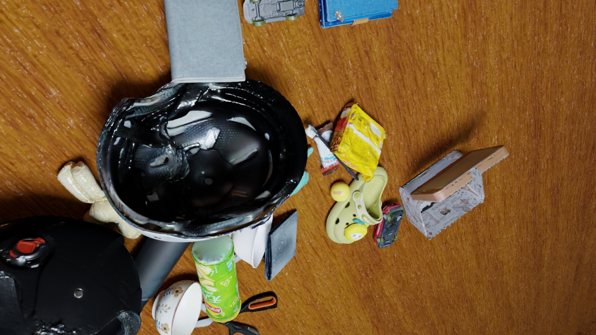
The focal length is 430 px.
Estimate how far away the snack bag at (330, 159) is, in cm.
79.8
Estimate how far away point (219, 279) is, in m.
0.74
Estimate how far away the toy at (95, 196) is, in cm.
64.1
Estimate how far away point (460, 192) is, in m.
0.87
